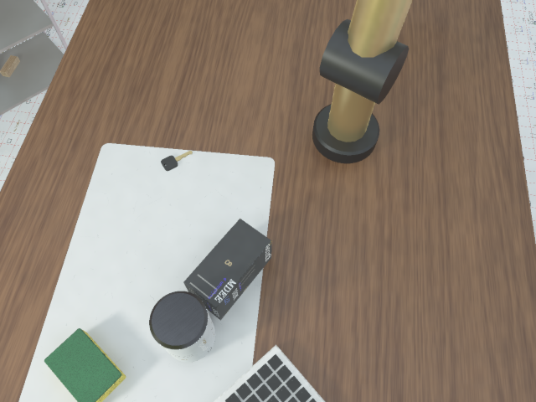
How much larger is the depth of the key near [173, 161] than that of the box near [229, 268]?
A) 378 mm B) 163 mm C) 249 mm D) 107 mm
B
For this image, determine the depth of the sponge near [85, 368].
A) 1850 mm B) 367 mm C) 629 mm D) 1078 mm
C
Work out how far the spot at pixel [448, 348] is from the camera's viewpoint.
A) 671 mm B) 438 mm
A
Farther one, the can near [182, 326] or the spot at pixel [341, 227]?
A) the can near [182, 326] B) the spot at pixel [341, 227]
B
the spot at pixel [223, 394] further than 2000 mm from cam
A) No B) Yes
A
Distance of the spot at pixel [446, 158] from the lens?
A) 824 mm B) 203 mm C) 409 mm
A
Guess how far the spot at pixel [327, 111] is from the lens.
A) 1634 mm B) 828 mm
B
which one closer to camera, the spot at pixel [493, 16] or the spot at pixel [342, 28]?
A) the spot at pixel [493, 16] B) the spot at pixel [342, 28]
B
